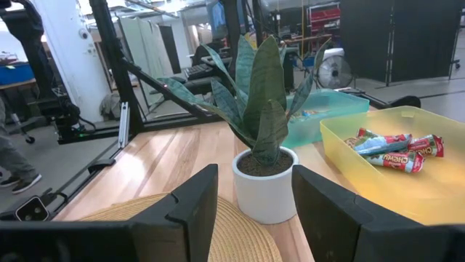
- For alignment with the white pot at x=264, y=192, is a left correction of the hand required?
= No.
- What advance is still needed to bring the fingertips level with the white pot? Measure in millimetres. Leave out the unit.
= 158
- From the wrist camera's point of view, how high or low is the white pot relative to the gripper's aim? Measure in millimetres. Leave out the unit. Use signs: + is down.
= 120
